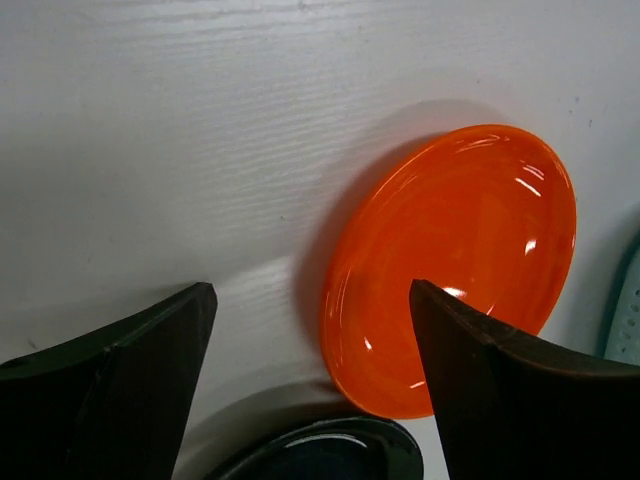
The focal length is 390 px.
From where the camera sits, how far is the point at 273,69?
0.135 m

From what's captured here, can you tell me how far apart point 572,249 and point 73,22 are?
0.789 ft

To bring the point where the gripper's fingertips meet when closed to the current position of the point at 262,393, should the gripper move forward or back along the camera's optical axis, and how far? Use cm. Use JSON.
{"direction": "forward", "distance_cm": 3.1}

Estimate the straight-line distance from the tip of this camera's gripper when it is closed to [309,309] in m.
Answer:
0.029

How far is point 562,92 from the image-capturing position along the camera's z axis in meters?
0.195

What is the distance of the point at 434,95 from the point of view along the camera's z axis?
165 millimetres

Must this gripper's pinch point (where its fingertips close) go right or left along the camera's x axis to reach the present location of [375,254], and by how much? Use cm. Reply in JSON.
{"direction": "right", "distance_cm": 2.9}

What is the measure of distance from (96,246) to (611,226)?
0.958 ft

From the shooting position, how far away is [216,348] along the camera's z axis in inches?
6.40

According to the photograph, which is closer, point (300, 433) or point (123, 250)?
point (123, 250)

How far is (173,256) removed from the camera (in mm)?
142

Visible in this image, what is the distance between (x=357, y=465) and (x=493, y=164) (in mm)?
173

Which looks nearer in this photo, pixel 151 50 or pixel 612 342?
pixel 151 50

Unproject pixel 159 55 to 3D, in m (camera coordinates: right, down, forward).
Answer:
(-0.051, -0.059, 0.120)

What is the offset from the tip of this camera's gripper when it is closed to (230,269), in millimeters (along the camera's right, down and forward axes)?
(-30, -7, 4)

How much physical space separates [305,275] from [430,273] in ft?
0.213

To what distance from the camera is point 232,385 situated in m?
0.172

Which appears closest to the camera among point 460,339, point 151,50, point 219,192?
point 460,339

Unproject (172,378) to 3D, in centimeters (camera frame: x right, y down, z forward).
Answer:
(-4.2, 3.7, 10.9)

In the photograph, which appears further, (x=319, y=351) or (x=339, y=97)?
(x=319, y=351)

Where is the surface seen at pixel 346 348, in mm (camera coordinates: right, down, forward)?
(11, 48, 181)

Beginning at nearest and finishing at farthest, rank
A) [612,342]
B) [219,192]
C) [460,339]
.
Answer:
1. [460,339]
2. [219,192]
3. [612,342]

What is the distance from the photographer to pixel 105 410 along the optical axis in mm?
76

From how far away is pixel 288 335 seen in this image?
0.176m

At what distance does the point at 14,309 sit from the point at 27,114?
0.063 m

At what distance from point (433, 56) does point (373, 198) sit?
2.49 inches

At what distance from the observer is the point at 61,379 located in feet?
0.209
